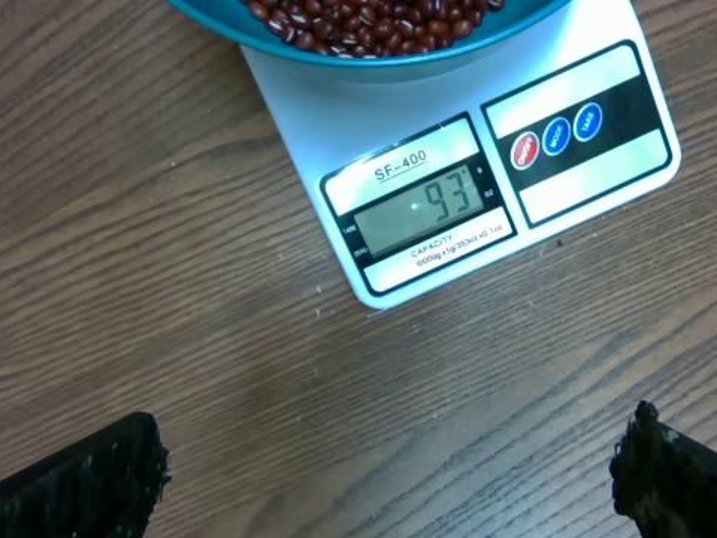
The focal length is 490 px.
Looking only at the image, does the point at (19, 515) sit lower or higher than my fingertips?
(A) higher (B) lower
B

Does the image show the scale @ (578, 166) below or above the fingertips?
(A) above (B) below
A

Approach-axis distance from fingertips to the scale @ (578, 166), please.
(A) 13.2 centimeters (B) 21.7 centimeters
A

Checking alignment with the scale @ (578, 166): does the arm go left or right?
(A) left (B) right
B

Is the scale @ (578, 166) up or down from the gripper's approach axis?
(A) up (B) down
A

